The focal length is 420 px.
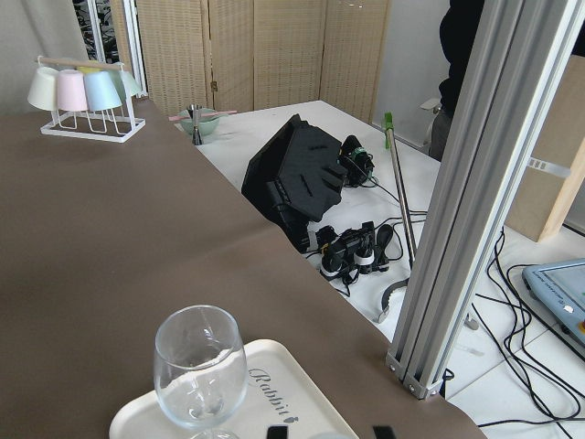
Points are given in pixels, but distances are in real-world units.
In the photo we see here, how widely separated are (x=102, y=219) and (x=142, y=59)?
0.689 metres

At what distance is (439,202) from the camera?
40.3 cm

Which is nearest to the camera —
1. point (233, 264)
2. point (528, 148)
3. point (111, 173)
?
point (528, 148)

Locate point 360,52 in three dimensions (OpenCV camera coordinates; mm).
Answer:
(377, -933, 2381)

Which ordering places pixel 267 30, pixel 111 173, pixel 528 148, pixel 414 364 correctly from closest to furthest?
1. pixel 528 148
2. pixel 414 364
3. pixel 111 173
4. pixel 267 30

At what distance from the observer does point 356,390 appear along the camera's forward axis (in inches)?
20.26

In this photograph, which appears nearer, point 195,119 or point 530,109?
point 530,109

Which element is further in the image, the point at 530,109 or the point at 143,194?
the point at 143,194

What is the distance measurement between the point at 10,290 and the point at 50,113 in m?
0.760

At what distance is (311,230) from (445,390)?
39.9 centimetres

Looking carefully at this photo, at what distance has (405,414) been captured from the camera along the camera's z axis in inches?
19.23

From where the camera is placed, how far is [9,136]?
1.069m

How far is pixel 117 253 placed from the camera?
713 millimetres

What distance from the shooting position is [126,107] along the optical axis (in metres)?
1.200

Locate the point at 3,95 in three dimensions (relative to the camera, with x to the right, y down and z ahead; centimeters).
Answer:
(-114.1, -48.2, 165.2)

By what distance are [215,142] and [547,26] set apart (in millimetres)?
1142

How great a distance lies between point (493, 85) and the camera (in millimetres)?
327

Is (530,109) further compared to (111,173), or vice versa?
(111,173)

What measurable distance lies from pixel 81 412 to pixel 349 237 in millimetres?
482

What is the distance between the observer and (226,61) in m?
1.912

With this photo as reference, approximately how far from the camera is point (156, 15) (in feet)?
5.531

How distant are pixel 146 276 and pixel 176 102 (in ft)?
4.556

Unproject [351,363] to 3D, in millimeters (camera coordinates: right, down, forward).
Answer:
(75, 188, 546)
